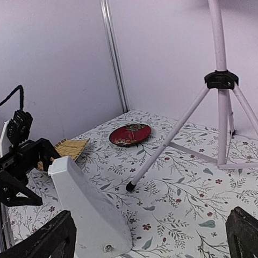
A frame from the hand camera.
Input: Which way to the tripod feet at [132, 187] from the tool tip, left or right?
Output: left
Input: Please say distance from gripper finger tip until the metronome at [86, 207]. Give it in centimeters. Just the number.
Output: 17.0
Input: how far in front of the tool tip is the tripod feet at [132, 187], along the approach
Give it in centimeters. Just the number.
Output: 25.9
